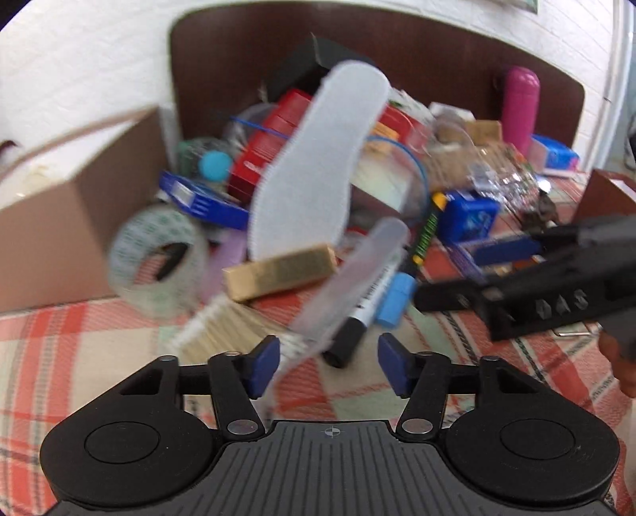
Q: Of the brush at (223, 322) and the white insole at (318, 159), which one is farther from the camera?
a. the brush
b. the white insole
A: b
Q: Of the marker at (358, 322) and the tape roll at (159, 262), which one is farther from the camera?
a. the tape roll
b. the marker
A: a
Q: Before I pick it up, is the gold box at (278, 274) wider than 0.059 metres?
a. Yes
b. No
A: b
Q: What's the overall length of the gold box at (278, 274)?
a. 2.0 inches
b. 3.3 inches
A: b
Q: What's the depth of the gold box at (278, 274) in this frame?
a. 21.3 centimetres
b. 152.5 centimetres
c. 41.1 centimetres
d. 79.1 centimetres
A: a
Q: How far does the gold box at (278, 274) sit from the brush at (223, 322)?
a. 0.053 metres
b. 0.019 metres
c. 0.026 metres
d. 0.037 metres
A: a
